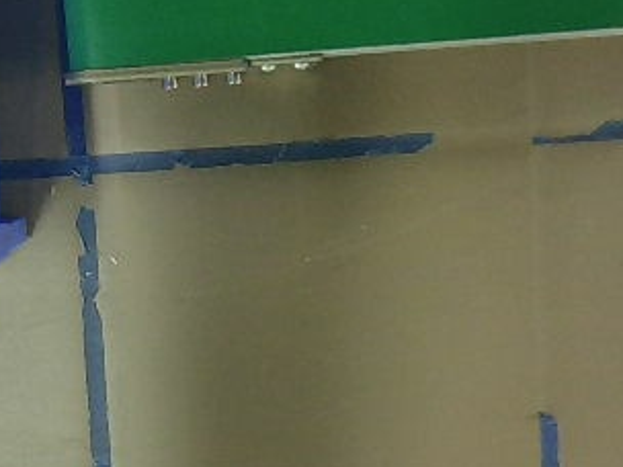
<question>What's the distance to point [248, 246] from the camera position? (Unit: cm) Return JSON.</question>
<answer>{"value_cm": 49.5}</answer>
<question>Find the depth of point [185, 205]. (Unit: cm) Return JSON.</question>
<answer>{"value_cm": 48.8}</answer>
<question>Is distance camera to point [277, 371] smaller than 30 cm? Return JSON.</question>
<answer>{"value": false}</answer>
<question>How far back from the lens is point [183, 113]? (Unit: cm) Return JSON.</question>
<answer>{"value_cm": 48.4}</answer>
<question>What is the direct line distance between point [277, 371] and point [185, 205]? (Unit: cm) Return JSON.</question>
<answer>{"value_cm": 10.0}</answer>
<question>Depth ordering question: point [355, 25] in front of point [474, 152] relative to the camera? Return JSON.</question>
<answer>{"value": true}</answer>
<question>i need the depth for point [64, 447]
(Unit: cm) Return JSON.</question>
<answer>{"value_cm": 48.8}</answer>
